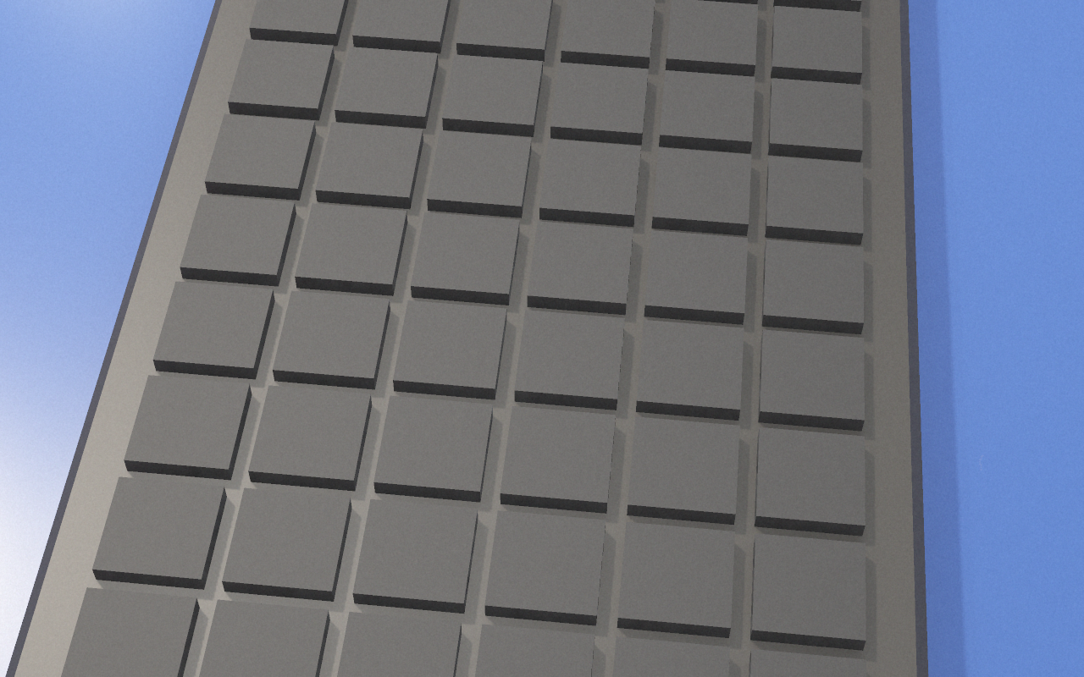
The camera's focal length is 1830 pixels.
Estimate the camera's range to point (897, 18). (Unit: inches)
13.3 inches
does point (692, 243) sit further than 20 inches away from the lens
no
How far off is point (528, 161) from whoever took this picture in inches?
12.3 inches
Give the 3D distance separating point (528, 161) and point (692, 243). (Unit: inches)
1.3 inches
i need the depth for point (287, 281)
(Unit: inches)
11.8 inches
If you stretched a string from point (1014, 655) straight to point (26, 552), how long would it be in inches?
6.0 inches
